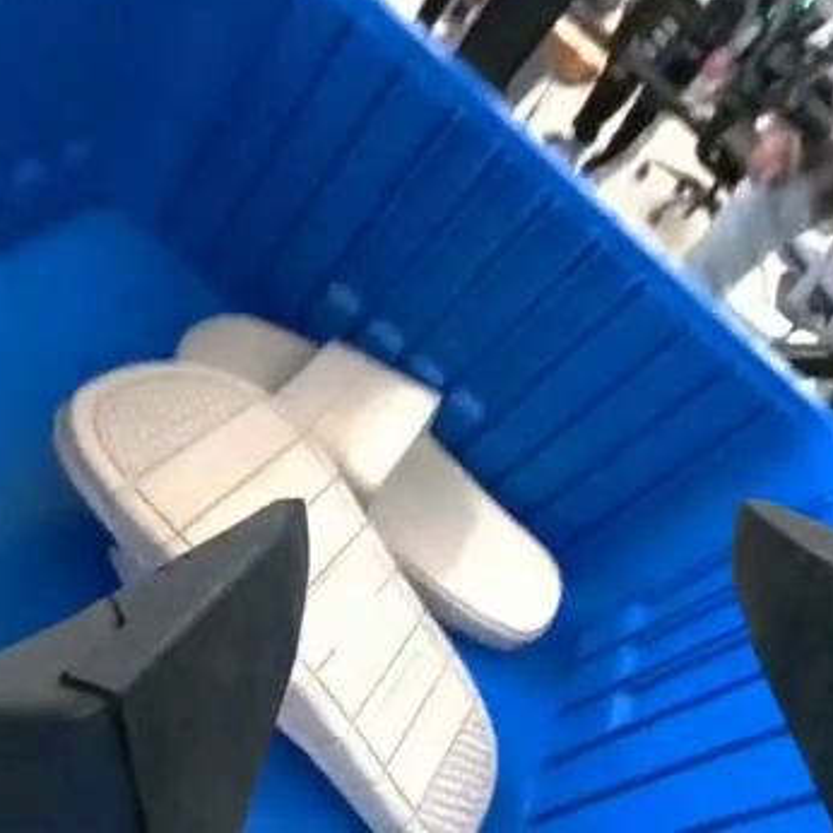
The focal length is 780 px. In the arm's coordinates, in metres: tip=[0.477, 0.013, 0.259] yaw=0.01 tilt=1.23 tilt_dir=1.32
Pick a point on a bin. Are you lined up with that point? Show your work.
Bin: pixel (155, 191)
Spot straight below the gripper: below the picture
Gap right in the picture ≈ -0.076 m
Gap up in the picture ≈ 0.343 m
Picture right, in the arm's axes = (cos(yaw), sin(yaw)) = (cos(0.01), sin(0.01)) = (1.000, 0.010)
Picture up, in the arm's axes = (-sin(yaw), cos(yaw)) = (-0.010, 1.000)
Move = gap right × picture right + gap up × picture up = -0.076 × (1.000, 0.010) + 0.343 × (-0.010, 1.000) = (-0.079, 0.342) m
New position = tip + move = (0.477, 0.013) + (-0.079, 0.342) = (0.398, 0.355) m
Distance to move = √((-0.079)² + 0.342²) = 0.351 m
Lined up (within 0.02 m)? 0.351 ≥ 0.02, so no
